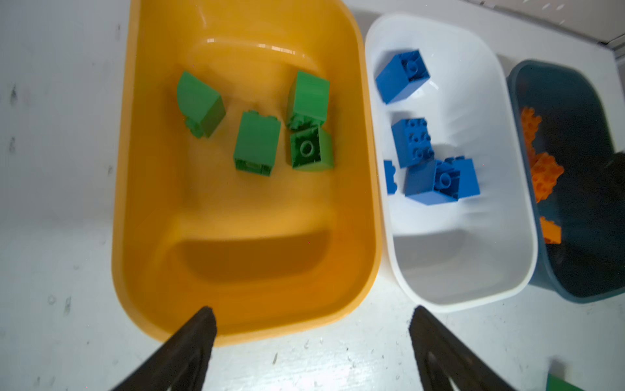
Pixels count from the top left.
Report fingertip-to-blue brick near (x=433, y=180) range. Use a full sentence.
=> Right now, the blue brick near (x=433, y=180) is 6.8 inches from the gripper tips.
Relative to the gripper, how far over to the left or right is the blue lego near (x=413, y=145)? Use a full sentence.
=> For the fingers to line up with the blue lego near (x=413, y=145), the hand should shift 4.4 inches right.
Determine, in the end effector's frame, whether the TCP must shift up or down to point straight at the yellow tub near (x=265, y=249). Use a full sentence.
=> In the gripper frame, the vertical direction toward the yellow tub near (x=265, y=249) is down.
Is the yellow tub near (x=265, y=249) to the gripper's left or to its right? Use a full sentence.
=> The yellow tub near (x=265, y=249) lies to the gripper's left.
